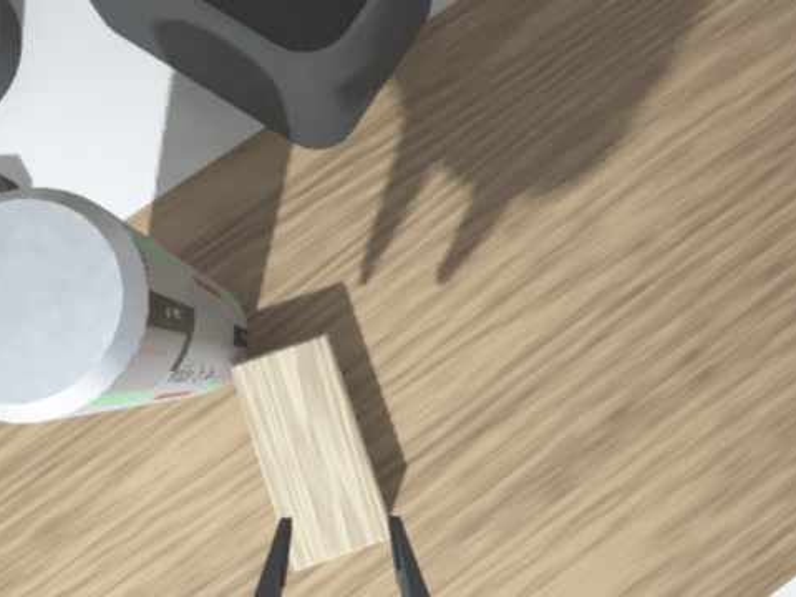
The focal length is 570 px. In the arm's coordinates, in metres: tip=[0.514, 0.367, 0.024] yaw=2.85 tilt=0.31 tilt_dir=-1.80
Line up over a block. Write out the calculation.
Block: at (312, 450)
Spot straight below the gripper: (342, 481)
Gap right in the image ≈ -0.012 m
Gap up in the image ≈ 0.012 m
Image right, in the arm's axes = (cos(yaw), sin(yaw)) = (cos(2.85), sin(2.85)) = (-0.958, 0.287)
Image up, in the arm's axes = (-sin(yaw), cos(yaw)) = (-0.287, -0.958)
Move = gap right × image right + gap up × image up = -0.012 × (-0.958, 0.287) + 0.012 × (-0.287, -0.958) = (0.008, -0.015) m
Goal = tip + move = (0.514, 0.367) + (0.008, -0.015) = (0.522, 0.352) m
Distance to move = √(0.008² + (-0.015)²) = 0.017 m
Lined up before the move (within 0.02 m)? 0.017 < 0.02, so yes
